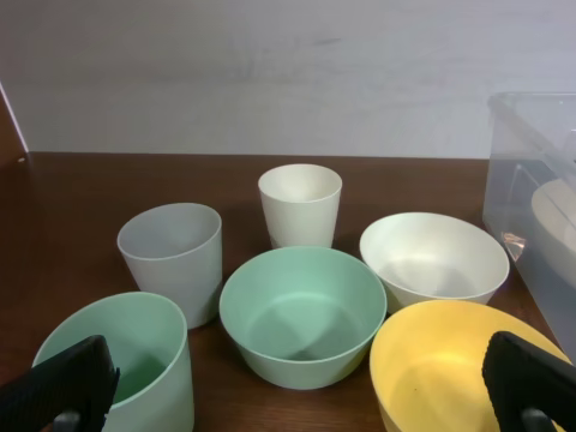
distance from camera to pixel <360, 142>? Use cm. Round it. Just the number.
61
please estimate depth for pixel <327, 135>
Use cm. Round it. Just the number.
61
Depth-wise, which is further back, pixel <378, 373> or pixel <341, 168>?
pixel <341, 168>
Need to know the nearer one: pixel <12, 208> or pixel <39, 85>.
pixel <12, 208>
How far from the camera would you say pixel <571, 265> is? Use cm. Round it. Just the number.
25
